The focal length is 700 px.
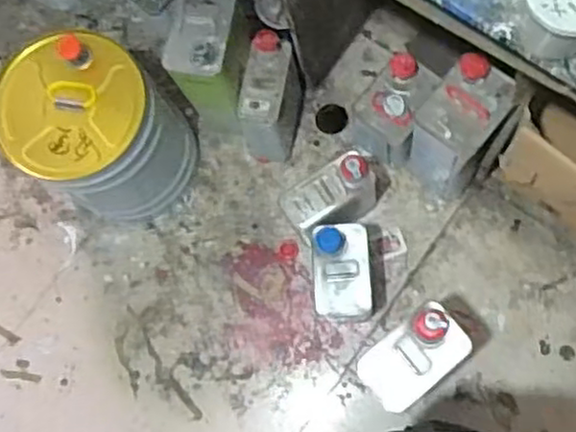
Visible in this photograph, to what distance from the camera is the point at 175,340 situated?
139.9cm

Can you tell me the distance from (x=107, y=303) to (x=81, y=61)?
0.497 m

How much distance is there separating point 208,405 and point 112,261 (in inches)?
13.60

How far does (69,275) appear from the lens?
1.433 metres

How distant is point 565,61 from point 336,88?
0.747m

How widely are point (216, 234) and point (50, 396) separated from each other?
45.1 cm

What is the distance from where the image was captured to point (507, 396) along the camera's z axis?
1.256 m

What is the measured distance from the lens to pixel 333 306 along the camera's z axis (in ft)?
3.976

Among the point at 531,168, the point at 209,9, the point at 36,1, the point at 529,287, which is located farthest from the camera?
the point at 36,1

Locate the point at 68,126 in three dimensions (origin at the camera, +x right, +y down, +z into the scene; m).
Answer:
(-0.345, -0.142, 1.146)

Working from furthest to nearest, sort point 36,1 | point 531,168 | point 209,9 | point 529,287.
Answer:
point 36,1 → point 529,287 → point 209,9 → point 531,168

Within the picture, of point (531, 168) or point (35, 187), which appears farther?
point (35, 187)

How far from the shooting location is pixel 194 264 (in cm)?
140.8

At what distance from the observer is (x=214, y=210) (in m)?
1.420

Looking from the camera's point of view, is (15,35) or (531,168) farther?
(15,35)

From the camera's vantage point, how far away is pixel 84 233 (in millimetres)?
1441

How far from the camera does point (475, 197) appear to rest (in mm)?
1359

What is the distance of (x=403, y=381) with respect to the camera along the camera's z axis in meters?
1.006

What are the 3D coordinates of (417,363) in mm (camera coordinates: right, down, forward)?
(191, 217, 1013)

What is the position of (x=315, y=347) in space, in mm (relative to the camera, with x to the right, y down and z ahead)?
(54, 252, 1340)

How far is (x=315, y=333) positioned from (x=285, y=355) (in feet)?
0.233

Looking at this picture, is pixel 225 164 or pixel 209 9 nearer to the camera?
pixel 209 9

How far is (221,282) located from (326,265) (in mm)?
268
